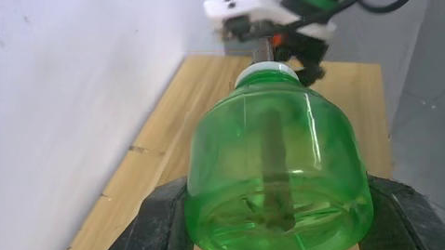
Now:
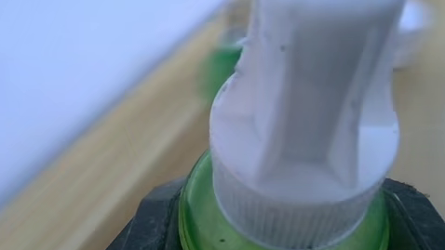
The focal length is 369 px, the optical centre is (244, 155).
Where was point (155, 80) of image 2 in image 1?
[78, 248]
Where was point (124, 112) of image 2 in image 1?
out of view
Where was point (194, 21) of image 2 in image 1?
[97, 184]
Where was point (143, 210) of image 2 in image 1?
on the gripper
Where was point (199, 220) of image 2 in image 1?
moved
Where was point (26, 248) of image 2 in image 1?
out of view
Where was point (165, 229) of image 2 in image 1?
on the gripper
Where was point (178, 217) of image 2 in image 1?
on the gripper
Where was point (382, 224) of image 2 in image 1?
on the gripper
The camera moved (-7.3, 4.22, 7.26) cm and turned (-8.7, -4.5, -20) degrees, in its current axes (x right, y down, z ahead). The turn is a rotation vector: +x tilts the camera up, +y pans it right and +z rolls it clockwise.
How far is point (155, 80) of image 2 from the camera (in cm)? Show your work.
Match in image 1: (78, 248)
Lens distortion: small
With the camera's turn undone = (78, 248) rotated by (8.7, 4.5, 20) degrees = (102, 135)
Shift in y = 135 - 80 = 55 px
Pixels from centre = 135 - 155 = -20 px
Depth = (focal length * move down - pixels from centre * move ahead) / shift = (369 * 4.22 - (-20) * 7.26) / 55 = (1557.18 - (-145.2)) / 55 = 1702.38 / 55 = 31.0 cm
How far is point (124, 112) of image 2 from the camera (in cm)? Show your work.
Match in image 1: out of view, so can't triangulate
Depth by eye: about 27.7 cm
